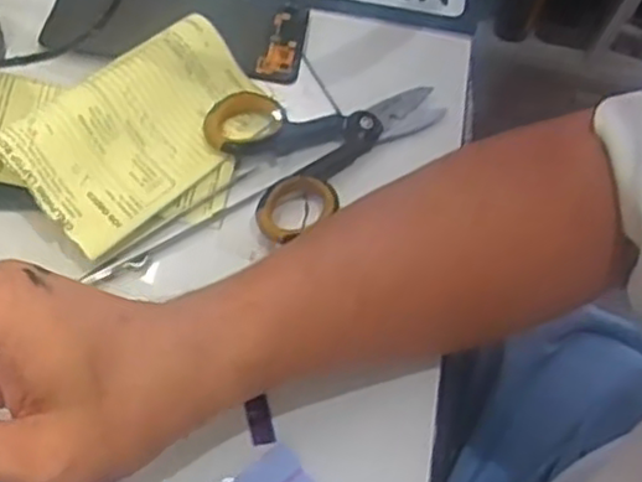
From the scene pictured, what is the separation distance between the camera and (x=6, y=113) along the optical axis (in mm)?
424

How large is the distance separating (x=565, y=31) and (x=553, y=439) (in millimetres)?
1172

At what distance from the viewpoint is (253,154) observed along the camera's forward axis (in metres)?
0.441

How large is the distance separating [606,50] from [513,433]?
1.221m

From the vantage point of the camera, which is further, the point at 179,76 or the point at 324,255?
the point at 179,76

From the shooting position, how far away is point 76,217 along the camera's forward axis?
390 millimetres

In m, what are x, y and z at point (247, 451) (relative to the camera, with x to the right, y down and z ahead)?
(-0.035, 0.098, 0.367)

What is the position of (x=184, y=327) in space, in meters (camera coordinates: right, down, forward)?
(-0.052, 0.032, 0.293)

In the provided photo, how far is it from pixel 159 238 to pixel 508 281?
0.174 m

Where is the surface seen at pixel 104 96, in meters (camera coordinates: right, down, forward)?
(-0.115, -0.077, 0.416)

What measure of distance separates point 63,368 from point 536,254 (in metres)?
0.208

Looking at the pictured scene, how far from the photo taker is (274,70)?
470 millimetres

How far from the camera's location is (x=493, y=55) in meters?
1.629

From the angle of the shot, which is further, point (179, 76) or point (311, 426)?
point (179, 76)

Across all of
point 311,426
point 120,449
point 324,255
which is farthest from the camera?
point 311,426

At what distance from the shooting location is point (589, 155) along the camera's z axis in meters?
0.394

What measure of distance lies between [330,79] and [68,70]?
0.156m

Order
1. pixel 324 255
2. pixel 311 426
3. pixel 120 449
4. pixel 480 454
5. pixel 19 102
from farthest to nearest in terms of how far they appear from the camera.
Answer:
1. pixel 480 454
2. pixel 19 102
3. pixel 311 426
4. pixel 324 255
5. pixel 120 449

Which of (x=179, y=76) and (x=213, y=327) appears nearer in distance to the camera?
(x=213, y=327)

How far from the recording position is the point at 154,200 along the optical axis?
0.410 m

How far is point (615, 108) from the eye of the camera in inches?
15.70

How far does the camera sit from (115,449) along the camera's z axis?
26.6cm

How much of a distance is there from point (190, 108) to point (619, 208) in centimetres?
22.2
